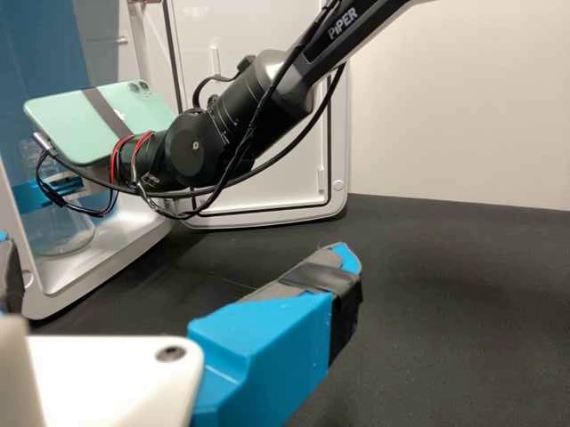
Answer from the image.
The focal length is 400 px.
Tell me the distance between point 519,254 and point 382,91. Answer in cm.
32.6 cm.
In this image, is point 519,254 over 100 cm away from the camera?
No.
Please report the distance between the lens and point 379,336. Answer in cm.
37.2 cm.
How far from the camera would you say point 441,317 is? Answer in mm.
395 mm.
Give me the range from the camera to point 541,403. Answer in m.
0.297 m.
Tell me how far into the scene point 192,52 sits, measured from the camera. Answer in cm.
52.1 cm.
